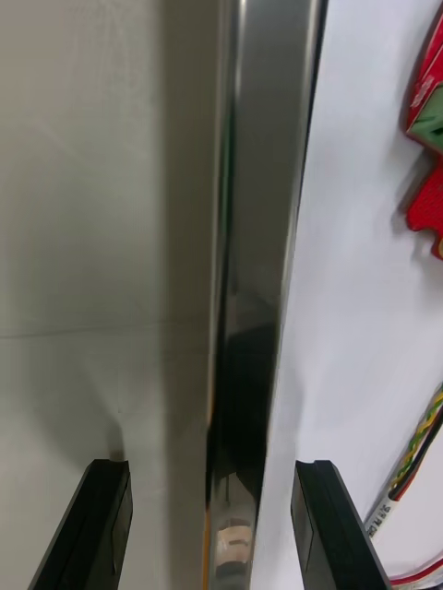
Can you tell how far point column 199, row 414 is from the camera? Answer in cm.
approximately 10.3 cm

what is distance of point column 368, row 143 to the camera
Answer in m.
approximately 0.081 m

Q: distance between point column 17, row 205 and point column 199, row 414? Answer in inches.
approximately 2.8 in

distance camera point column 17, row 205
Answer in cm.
approximately 7.3 cm

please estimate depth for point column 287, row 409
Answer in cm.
approximately 10.8 cm

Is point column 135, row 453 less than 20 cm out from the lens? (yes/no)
yes

